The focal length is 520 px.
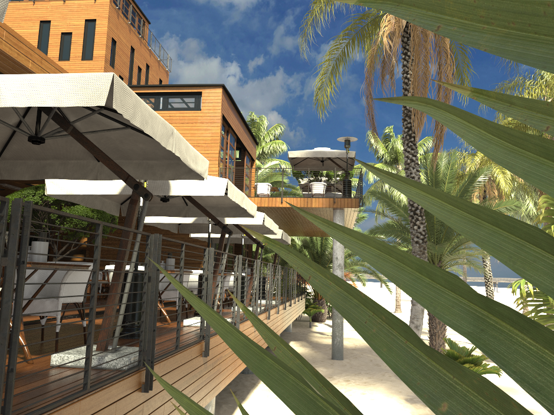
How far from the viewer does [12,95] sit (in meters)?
3.16

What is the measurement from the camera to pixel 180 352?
479 cm

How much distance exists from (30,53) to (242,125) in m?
15.7

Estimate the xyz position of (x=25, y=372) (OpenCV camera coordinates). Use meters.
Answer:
(-1.72, 1.13, 3.62)

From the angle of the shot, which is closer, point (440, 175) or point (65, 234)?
point (440, 175)

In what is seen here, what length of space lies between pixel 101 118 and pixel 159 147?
639mm

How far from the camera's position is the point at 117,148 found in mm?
5336

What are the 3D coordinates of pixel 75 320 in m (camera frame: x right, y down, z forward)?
(-2.91, 1.63, 7.61)

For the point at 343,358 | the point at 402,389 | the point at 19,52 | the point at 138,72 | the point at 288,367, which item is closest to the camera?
the point at 288,367

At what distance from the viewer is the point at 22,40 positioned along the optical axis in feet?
19.2

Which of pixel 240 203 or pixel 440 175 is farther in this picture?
pixel 440 175

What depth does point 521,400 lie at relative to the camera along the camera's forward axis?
457 inches

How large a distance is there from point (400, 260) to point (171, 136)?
416 cm

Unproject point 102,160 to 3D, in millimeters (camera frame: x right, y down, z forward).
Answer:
(-1438, -392, 4304)

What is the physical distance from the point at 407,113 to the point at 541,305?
7828 mm

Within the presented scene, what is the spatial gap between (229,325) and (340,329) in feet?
56.2

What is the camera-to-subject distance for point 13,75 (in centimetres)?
319

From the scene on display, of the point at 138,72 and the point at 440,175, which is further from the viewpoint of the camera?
the point at 138,72

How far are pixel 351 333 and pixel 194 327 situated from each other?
18290 mm

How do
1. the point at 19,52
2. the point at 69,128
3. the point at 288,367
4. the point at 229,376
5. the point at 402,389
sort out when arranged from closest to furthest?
the point at 288,367
the point at 69,128
the point at 19,52
the point at 229,376
the point at 402,389

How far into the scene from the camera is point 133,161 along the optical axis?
5.55 metres

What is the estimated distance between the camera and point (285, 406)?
10.4 m

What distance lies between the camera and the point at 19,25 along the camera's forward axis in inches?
1100
